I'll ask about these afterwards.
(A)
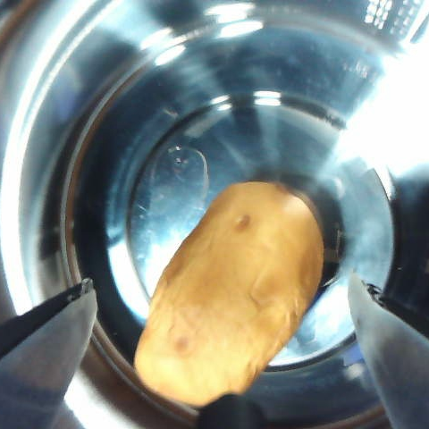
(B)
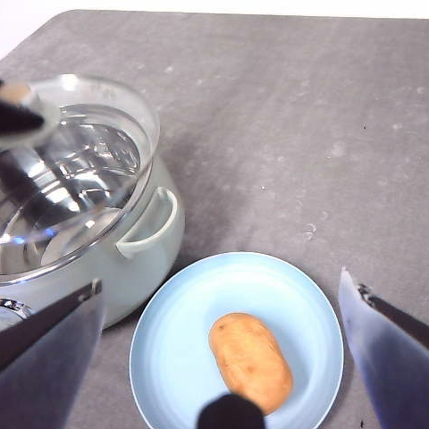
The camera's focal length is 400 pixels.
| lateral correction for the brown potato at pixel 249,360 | right |
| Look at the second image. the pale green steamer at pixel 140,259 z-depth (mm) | 375 |
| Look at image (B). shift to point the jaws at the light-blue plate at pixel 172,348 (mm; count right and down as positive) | [-51, 199] |
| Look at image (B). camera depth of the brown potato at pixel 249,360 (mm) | 328 |
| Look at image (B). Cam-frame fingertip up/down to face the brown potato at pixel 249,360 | down |
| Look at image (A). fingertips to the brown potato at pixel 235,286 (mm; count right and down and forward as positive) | [4, -2, 0] |
